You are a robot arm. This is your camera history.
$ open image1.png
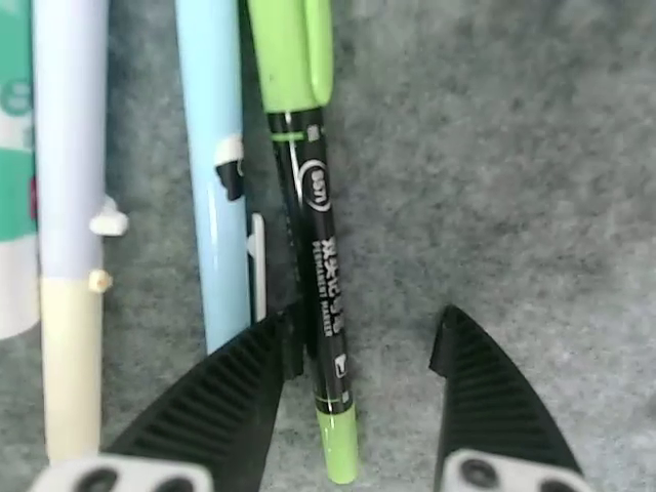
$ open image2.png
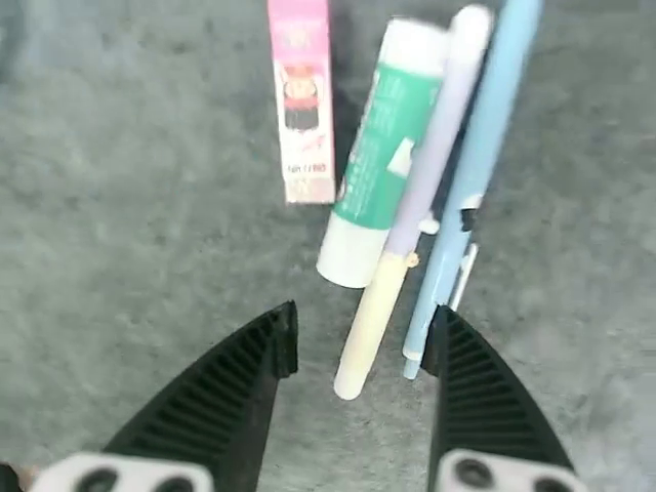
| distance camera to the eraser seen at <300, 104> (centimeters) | 14.0 |
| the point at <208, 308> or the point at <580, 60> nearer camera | point at <580, 60> |
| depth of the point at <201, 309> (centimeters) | 17.6 |
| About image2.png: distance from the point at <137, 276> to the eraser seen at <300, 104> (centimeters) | 8.8 |
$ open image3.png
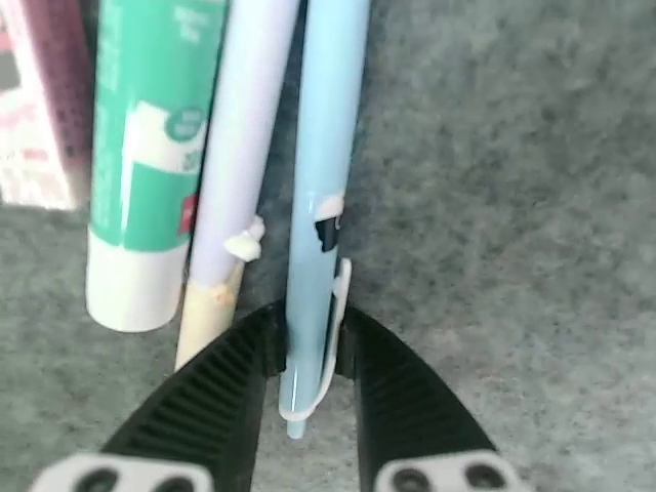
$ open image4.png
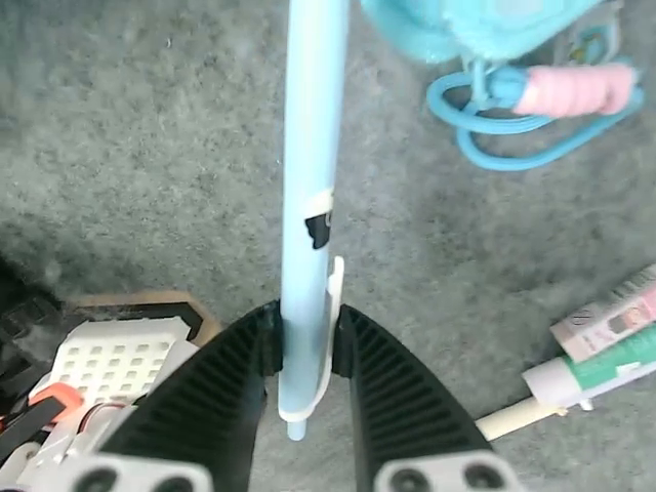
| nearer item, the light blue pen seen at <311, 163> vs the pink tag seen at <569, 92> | light blue pen |
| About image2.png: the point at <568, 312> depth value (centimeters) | 18.0 |
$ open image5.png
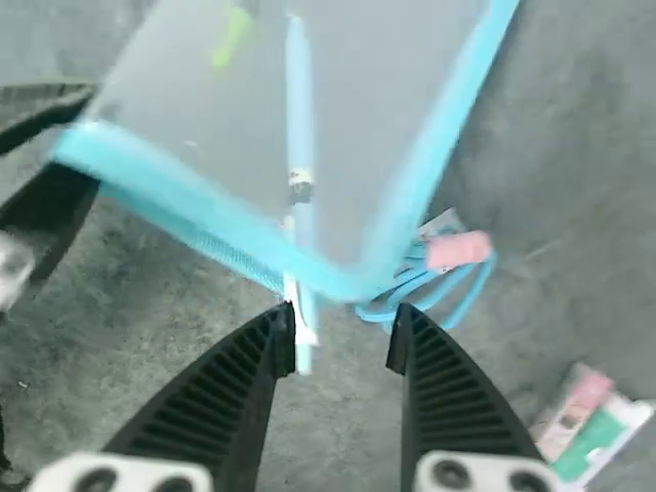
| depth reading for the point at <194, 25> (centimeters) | 21.7 |
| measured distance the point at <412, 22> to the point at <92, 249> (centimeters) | 21.3 |
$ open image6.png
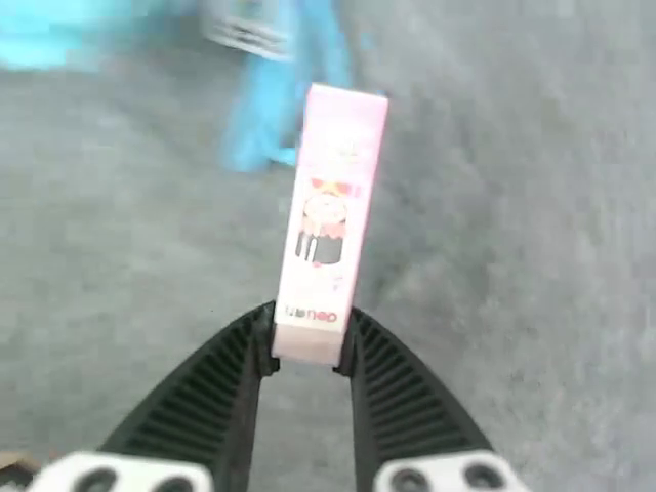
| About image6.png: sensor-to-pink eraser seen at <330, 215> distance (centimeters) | 11.5 |
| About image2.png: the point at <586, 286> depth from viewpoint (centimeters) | 17.6 |
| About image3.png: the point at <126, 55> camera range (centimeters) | 8.3 |
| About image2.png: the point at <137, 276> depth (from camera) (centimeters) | 17.1 |
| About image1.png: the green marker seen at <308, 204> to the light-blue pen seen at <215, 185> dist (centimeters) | 2.0 |
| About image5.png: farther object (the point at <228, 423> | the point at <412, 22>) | point at <412, 22> |
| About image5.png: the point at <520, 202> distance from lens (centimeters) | 26.3 |
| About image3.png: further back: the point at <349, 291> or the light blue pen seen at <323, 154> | point at <349, 291> |
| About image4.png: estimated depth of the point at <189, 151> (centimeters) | 20.1 |
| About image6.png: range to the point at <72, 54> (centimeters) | 17.6 |
